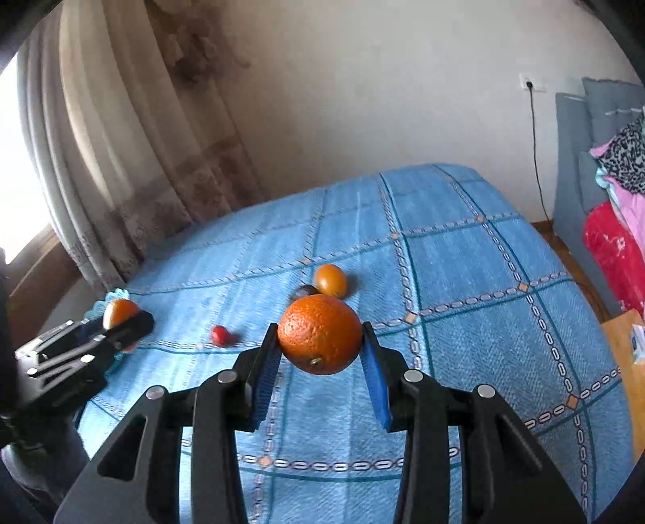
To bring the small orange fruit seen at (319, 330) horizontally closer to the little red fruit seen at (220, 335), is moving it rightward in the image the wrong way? Yes.
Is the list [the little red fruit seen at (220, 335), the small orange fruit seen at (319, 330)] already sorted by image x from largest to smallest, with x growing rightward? No.
